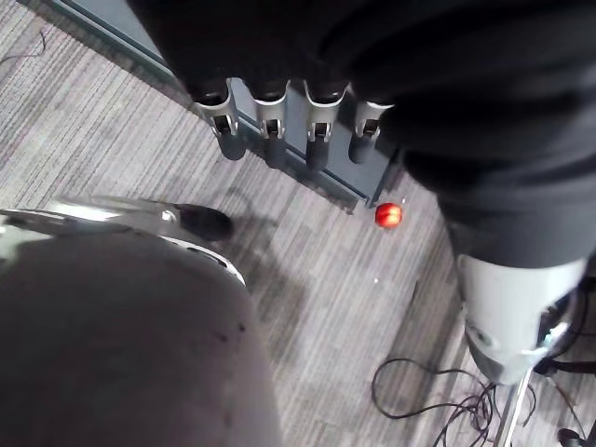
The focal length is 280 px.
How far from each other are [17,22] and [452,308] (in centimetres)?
109.6

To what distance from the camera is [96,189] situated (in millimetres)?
517

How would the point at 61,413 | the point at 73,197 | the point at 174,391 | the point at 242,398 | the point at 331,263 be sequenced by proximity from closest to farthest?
the point at 61,413
the point at 174,391
the point at 242,398
the point at 73,197
the point at 331,263

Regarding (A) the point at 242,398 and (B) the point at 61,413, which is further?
(A) the point at 242,398

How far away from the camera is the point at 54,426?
0.221 feet

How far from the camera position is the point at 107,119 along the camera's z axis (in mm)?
523

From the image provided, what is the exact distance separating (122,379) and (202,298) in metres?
0.06

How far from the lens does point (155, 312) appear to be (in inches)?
4.51

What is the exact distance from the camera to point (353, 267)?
670mm

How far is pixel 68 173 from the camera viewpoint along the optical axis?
0.50 m

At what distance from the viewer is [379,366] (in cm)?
68.2

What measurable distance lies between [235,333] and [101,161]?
53.8 centimetres

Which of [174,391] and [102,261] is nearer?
[174,391]

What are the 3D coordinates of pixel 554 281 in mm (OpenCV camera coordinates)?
(65, 13, 75)

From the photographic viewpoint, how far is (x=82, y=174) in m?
0.51

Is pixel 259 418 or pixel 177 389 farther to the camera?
pixel 259 418

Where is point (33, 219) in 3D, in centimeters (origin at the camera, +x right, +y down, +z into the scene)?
(-14.2, -0.6, 14.7)

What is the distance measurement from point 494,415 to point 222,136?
1.00 meters

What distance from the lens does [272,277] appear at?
61.0 cm

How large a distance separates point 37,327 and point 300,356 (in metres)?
0.59

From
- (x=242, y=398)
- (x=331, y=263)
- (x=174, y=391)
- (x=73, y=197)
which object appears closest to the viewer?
(x=174, y=391)

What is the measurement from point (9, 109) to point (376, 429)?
0.97 meters

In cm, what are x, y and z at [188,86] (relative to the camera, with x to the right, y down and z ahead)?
(-4.2, -5.2, 10.1)
